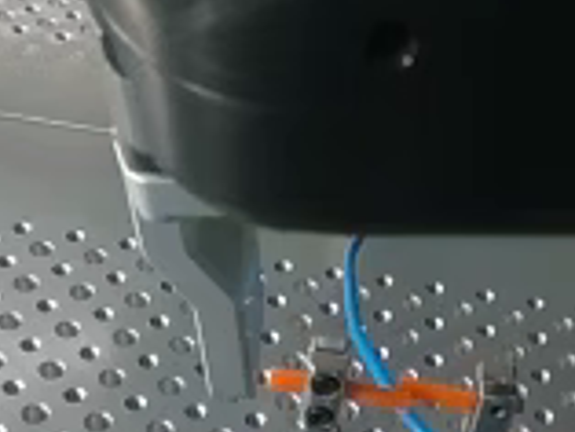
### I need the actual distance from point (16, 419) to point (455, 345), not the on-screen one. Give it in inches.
6.2 in.

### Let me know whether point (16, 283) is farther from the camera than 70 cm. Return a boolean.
False

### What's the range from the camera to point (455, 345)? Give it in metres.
0.406 m.

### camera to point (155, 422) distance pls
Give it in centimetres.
36.5 cm.

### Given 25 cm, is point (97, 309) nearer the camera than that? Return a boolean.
False

